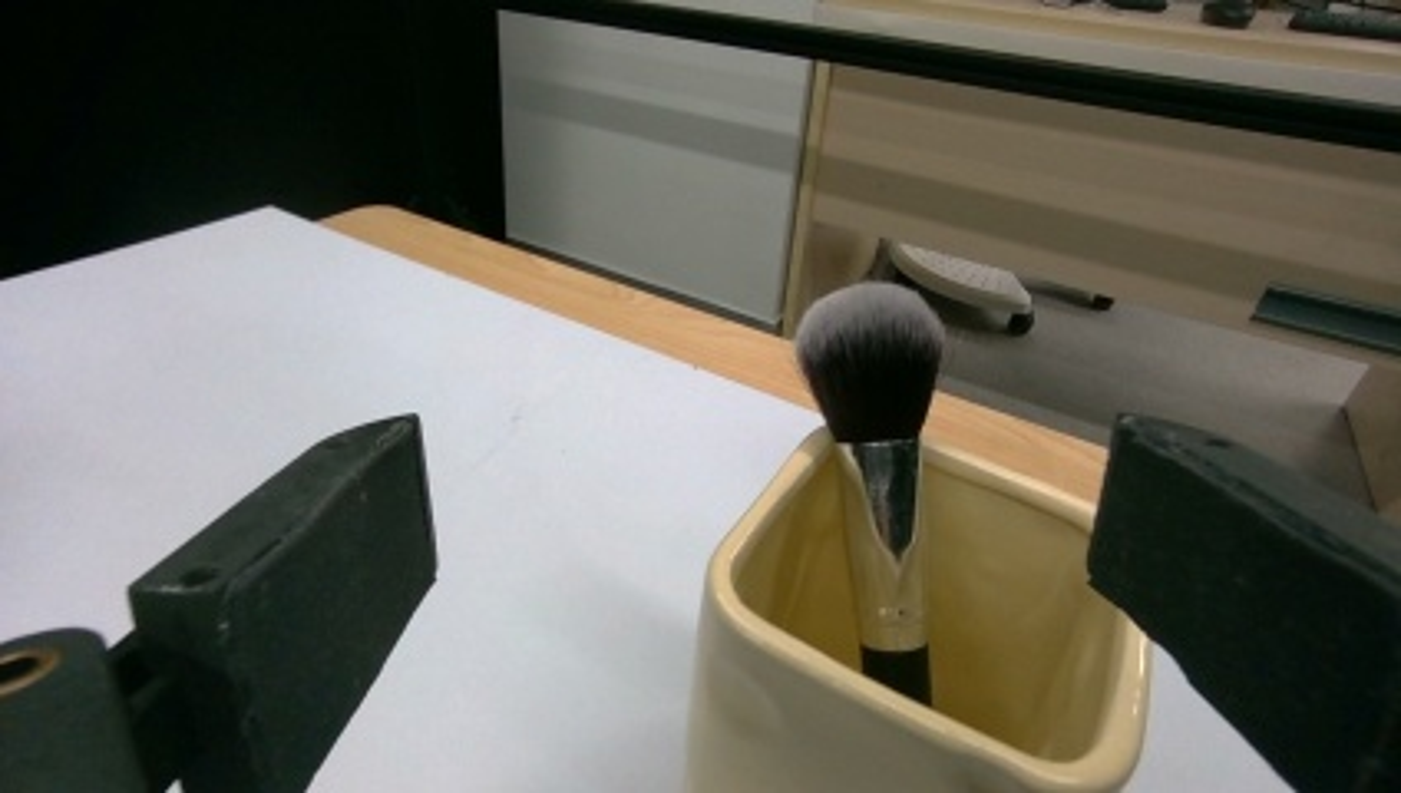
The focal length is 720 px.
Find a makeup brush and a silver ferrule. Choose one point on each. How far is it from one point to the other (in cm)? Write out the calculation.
Makeup brush: at (867, 338), depth ≈ 16.5 cm
Silver ferrule: at (883, 533), depth ≈ 17.3 cm
Gap in the image plane ≈ 4.7 cm
Depth gap = 17.3 - 16.5 = 0.8 cm
Straight-line distance = √(gap in the image plane² + depth gap²) = √(4.7² + 0.8²) = 4.8 cm
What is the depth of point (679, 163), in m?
1.56
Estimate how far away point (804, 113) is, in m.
1.36
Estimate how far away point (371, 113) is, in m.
1.31
